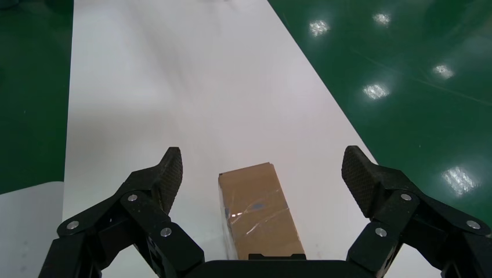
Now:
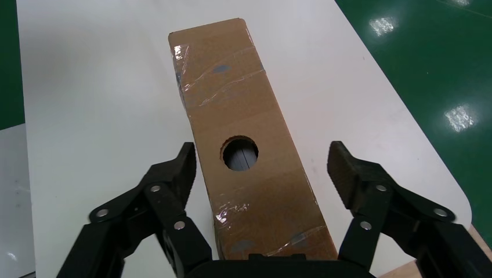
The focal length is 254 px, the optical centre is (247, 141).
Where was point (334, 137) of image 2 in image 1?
[335, 224]
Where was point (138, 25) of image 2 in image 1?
[167, 113]
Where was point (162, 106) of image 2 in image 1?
[184, 188]
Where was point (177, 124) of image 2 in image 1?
[196, 206]
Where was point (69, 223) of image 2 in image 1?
out of view
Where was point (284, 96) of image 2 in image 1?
[290, 183]
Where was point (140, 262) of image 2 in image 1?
out of view
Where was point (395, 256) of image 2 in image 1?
out of view
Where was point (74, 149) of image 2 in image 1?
hidden
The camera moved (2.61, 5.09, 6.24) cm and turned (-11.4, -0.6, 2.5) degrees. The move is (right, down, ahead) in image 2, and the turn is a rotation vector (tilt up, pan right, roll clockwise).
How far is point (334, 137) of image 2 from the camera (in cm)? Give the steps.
Match in image 1: (335, 224)
Lens distortion: small
Corrected for the turn = (335, 224) rotated by (11.4, 0.6, -2.5) degrees = (337, 167)
Shift in y = 167 - 137 = 30 px
Pixels from centre = 167 - 141 = 26 px
Depth = (focal length * move down - pixels from centre * move ahead) / shift = (254 * 5.09 - 26 * 6.24) / 30 = (1292.86 - 162.24) / 30 = 1130.62 / 30 = 37.7 cm
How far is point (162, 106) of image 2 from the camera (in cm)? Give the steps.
Match in image 1: (184, 188)
Lens distortion: small
Corrected for the turn = (184, 188) rotated by (11.4, 0.6, -2.5) degrees = (189, 139)
Shift in y = 139 - 106 = 33 px
Pixels from centre = 139 - 141 = -2 px
Depth = (focal length * move down - pixels from centre * move ahead) / shift = (254 * 5.09 - (-2) * 6.24) / 33 = (1292.86 - (-12.48)) / 33 = 1305.34 / 33 = 39.6 cm
